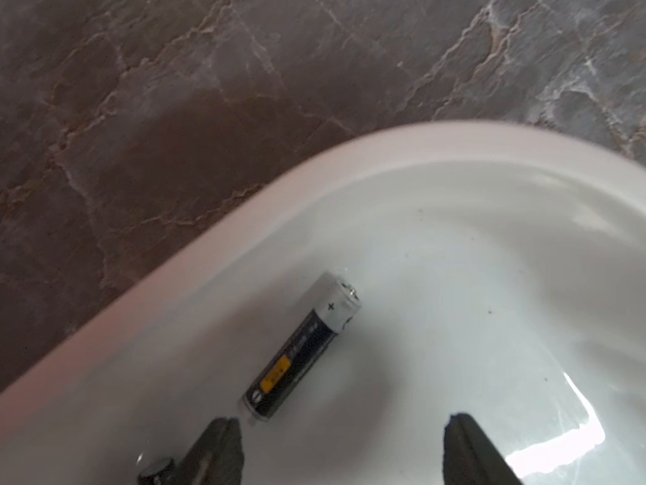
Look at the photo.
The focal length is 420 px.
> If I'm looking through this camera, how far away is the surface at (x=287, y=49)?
~0.126 metres.
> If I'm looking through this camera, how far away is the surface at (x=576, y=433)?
~0.117 metres.
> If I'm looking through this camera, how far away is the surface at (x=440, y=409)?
~0.121 metres.
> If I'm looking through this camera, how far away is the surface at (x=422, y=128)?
~0.058 metres.
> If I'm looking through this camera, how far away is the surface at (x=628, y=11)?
~0.114 metres.
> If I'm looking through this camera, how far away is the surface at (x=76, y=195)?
~0.135 metres.
